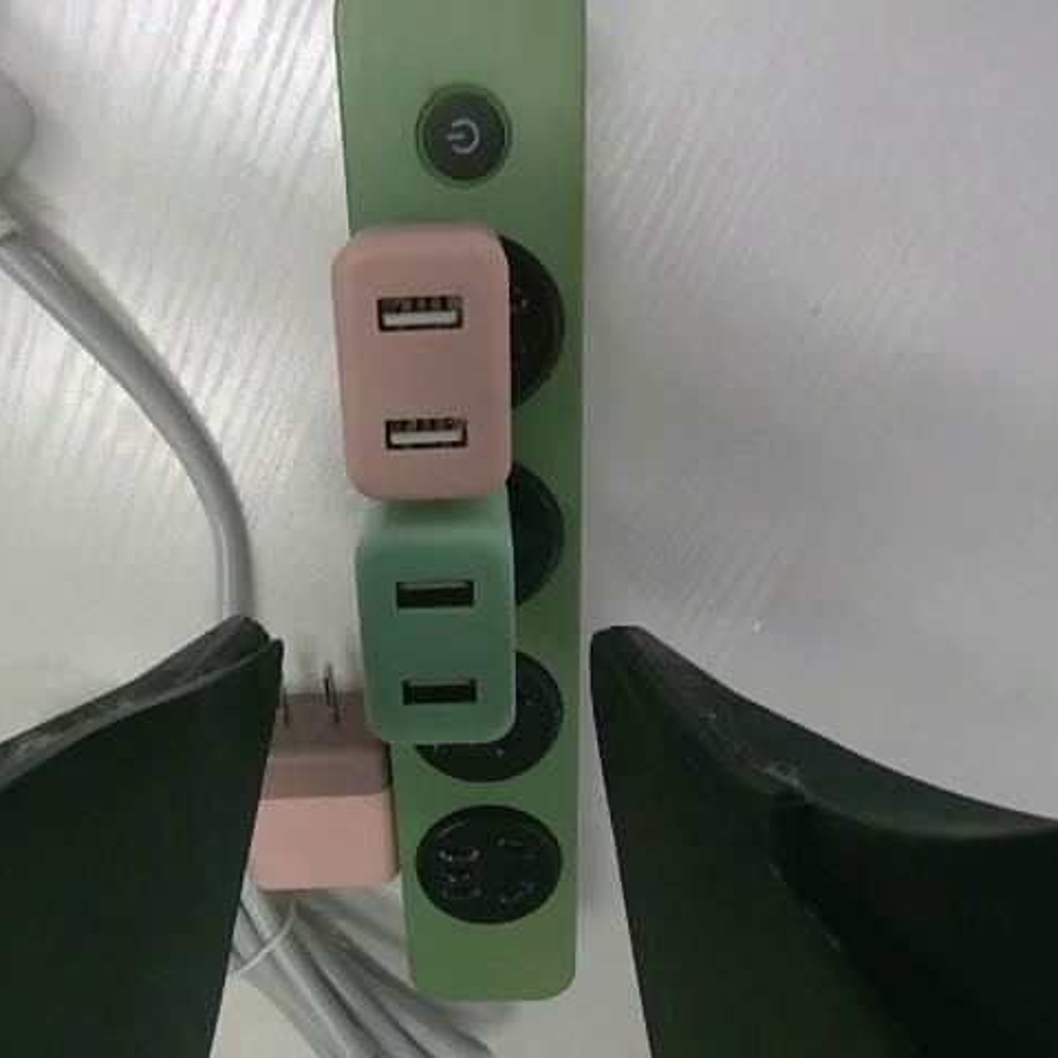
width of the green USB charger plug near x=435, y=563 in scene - 2.5 centimetres
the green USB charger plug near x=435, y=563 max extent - 4.2 centimetres
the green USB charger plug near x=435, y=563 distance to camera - 13.9 centimetres
